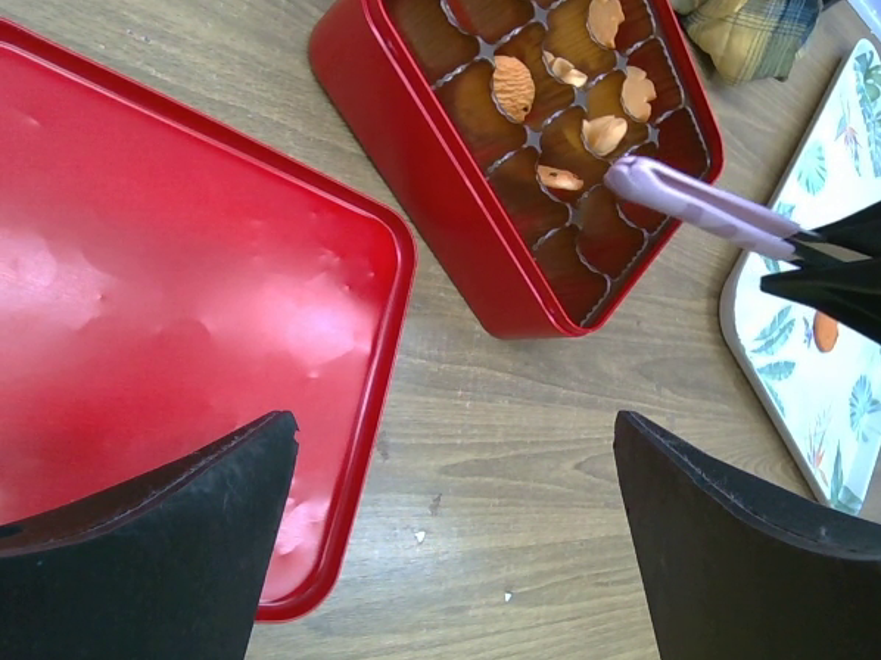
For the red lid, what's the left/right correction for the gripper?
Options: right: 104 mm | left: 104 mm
left: 104 mm
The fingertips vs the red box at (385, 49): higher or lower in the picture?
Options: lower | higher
lower
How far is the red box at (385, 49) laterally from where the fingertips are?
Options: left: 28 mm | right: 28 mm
left: 28 mm
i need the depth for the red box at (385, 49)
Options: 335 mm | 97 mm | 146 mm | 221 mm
221 mm
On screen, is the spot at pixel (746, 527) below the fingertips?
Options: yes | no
yes
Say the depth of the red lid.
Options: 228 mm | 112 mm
228 mm
